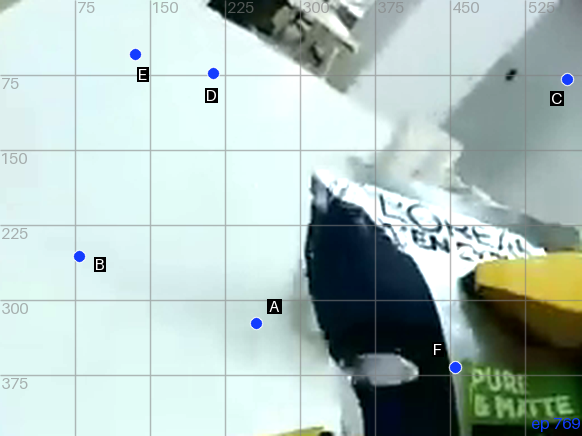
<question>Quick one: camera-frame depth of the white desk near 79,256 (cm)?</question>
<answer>about 29.0 cm</answer>
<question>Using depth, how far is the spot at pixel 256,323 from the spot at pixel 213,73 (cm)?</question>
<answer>about 47.0 cm</answer>
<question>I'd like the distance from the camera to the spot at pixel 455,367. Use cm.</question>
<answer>about 10.8 cm</answer>
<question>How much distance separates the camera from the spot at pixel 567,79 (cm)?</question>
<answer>about 285.9 cm</answer>
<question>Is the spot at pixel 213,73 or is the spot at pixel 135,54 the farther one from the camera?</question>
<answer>the spot at pixel 213,73</answer>
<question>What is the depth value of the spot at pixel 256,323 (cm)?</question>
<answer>about 34.9 cm</answer>
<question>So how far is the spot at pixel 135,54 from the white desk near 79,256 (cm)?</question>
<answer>about 36.6 cm</answer>
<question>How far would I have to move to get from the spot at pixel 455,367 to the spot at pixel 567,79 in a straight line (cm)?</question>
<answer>about 349.6 cm</answer>
